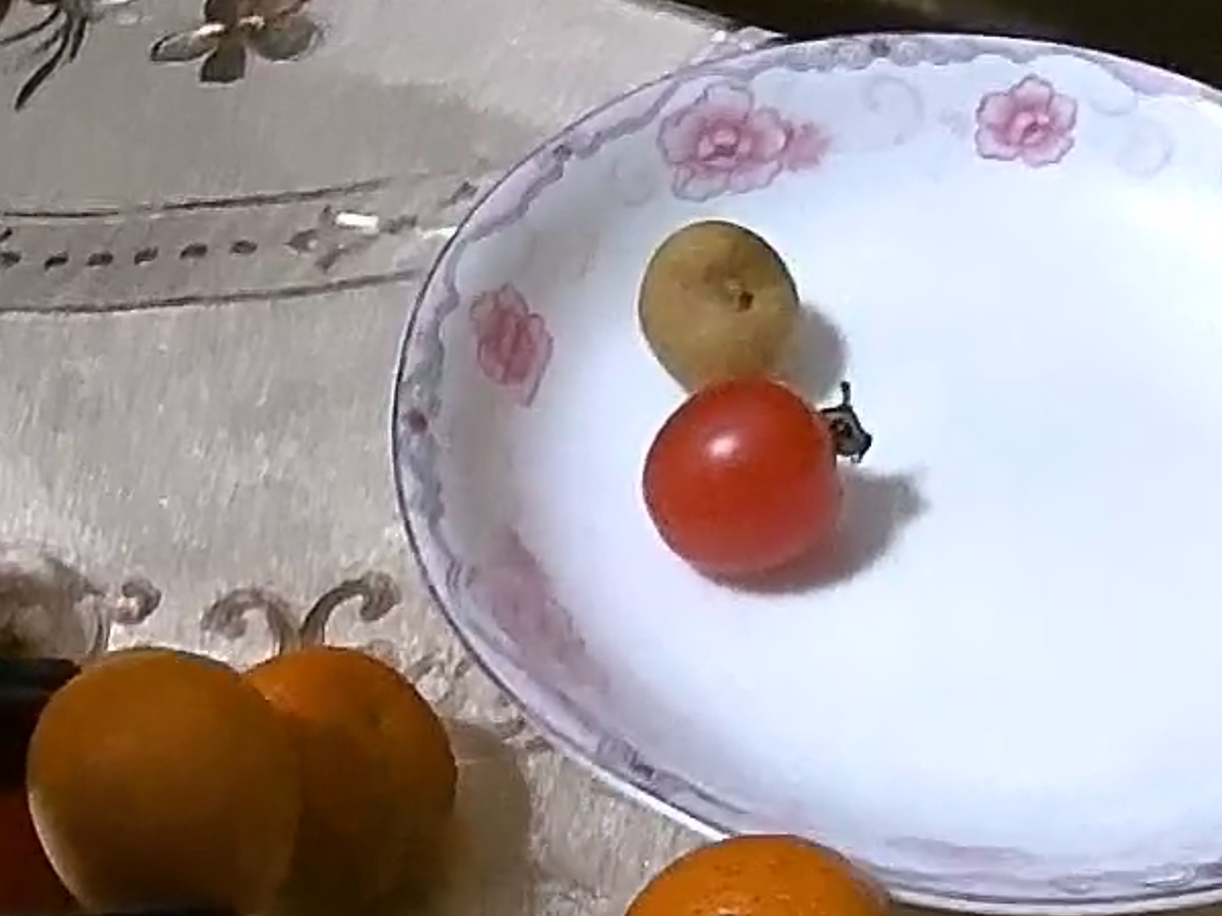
Hey, how wide's the red tomato located at x=737, y=476? Give it in cm.
Answer:
2.8 centimeters.
What's the distance to the cloth located at x=68, y=253 from the camera position?
A) 43.6 centimeters
B) 27.9 centimeters
Answer:
B
